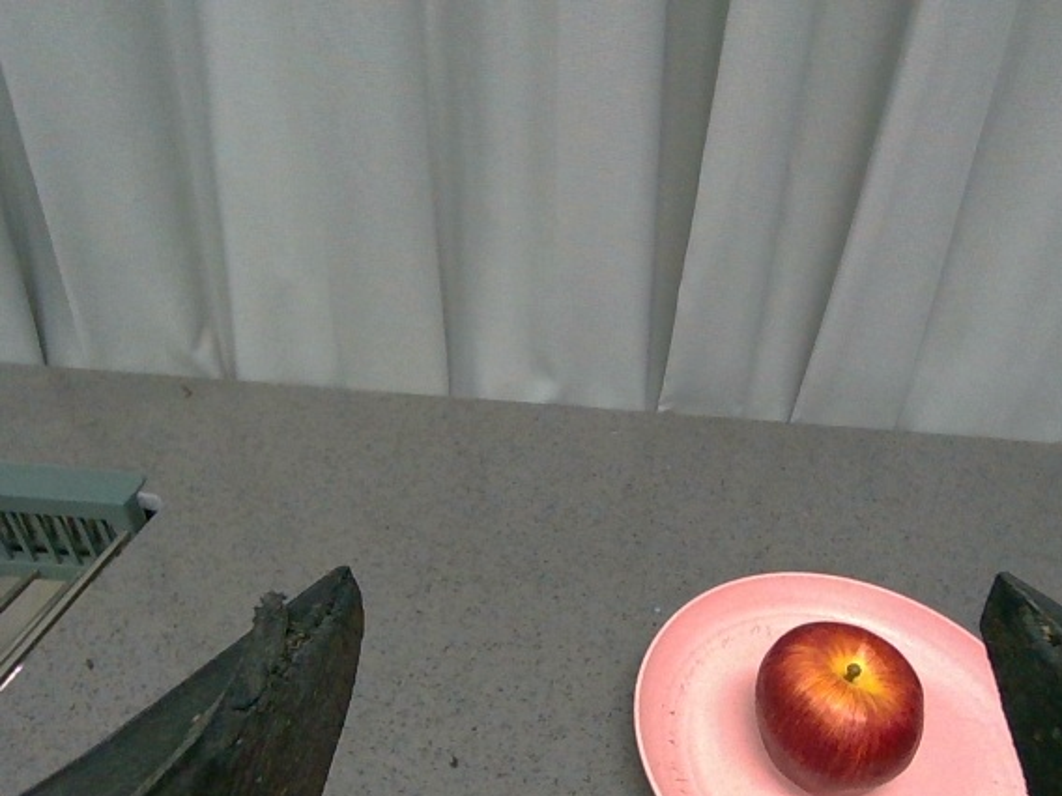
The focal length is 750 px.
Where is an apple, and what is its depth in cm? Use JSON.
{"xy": [836, 690], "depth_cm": 35.1}
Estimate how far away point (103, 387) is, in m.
0.696
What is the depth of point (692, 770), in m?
0.389
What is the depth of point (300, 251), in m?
0.650
